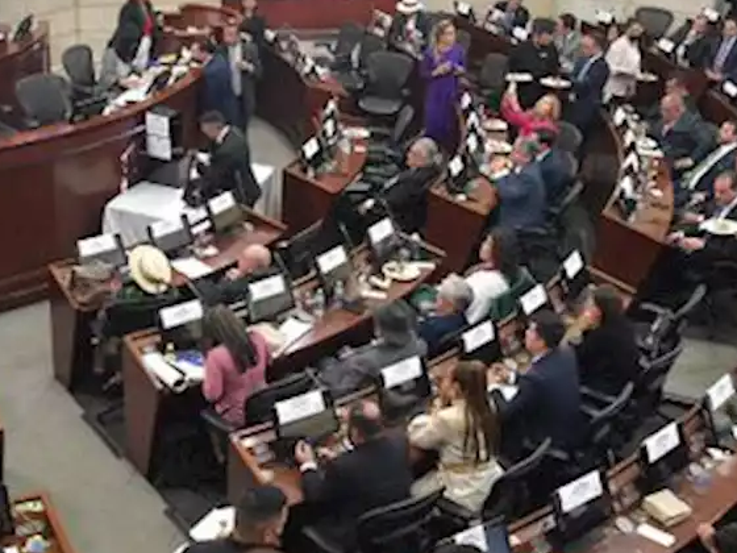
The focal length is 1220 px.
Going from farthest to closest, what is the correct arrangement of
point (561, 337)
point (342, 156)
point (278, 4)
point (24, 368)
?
point (278, 4)
point (342, 156)
point (24, 368)
point (561, 337)

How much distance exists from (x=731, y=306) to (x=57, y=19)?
31.9 ft

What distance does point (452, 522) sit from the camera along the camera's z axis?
638 centimetres

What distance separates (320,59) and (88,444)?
8.48m

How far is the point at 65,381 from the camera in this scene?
341 inches

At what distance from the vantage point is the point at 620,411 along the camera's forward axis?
23.8 feet

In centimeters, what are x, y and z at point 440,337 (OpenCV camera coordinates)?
(45, 39, 783)

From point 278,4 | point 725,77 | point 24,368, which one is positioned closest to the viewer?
point 24,368

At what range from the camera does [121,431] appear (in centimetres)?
820

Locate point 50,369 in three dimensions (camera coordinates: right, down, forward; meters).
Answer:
(-2.36, 0.69, 8.93)

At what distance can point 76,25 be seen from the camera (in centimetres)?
1627

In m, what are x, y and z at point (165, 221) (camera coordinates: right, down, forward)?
(-1.66, -0.44, 9.88)

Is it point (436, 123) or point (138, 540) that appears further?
point (436, 123)

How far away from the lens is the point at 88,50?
13.1 meters

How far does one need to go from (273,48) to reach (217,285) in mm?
6572

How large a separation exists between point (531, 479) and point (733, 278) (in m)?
3.95

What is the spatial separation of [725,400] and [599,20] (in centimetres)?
942

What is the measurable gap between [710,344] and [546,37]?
524 centimetres

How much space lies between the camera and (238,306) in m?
7.96

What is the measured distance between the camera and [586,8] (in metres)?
18.9

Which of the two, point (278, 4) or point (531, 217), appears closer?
point (531, 217)

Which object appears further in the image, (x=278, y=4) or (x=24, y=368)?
(x=278, y=4)

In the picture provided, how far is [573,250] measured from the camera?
372 inches
